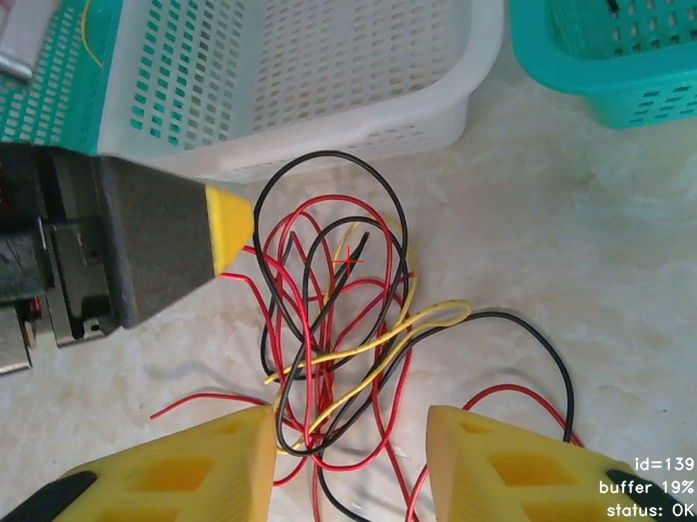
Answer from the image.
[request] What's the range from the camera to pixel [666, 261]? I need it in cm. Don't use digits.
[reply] Twenty-two centimetres
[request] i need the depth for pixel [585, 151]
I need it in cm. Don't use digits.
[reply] Twenty-five centimetres
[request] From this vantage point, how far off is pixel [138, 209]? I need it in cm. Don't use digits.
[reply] Fourteen centimetres
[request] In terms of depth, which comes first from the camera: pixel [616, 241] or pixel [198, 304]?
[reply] Pixel [616, 241]
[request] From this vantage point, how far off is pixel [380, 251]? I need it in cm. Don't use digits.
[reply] Twenty-nine centimetres
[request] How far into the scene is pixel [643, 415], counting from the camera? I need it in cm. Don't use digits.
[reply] Twenty-one centimetres
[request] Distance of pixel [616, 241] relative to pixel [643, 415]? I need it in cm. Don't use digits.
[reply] Nine centimetres
